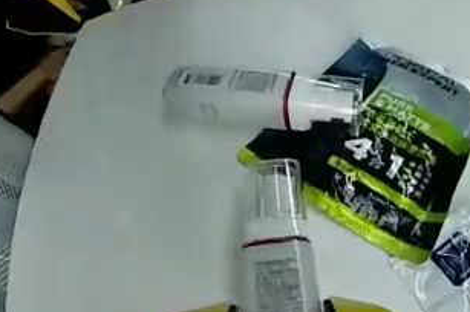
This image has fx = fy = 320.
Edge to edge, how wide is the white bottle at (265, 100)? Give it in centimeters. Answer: About 3.1 centimeters.
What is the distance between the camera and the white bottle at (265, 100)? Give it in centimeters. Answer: About 17.4 centimeters.
